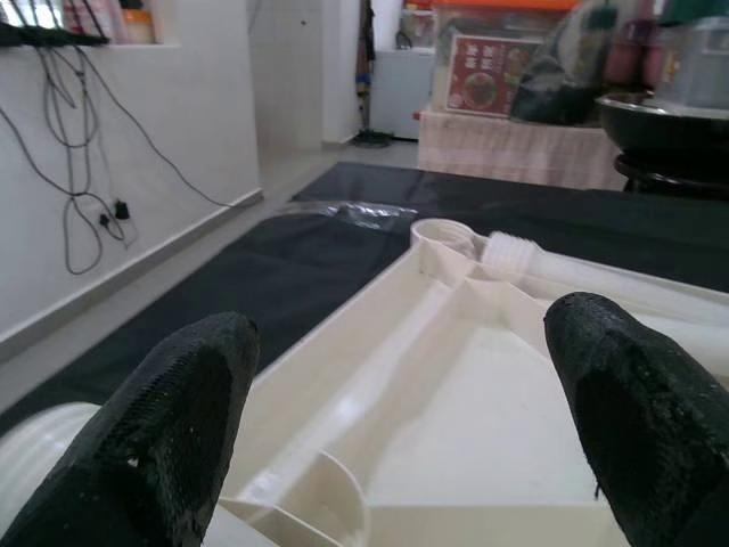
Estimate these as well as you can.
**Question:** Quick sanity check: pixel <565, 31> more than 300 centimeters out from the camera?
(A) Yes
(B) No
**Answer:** (B)

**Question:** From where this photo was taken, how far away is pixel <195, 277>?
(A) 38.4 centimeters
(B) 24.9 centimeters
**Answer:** (A)

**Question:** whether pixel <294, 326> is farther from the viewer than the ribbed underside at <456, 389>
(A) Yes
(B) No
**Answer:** (A)

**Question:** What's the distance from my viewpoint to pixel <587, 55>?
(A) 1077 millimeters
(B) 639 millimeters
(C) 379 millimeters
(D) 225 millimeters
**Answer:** (A)

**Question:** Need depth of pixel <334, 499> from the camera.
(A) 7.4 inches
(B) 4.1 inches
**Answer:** (A)

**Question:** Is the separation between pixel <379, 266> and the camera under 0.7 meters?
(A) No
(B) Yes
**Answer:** (B)

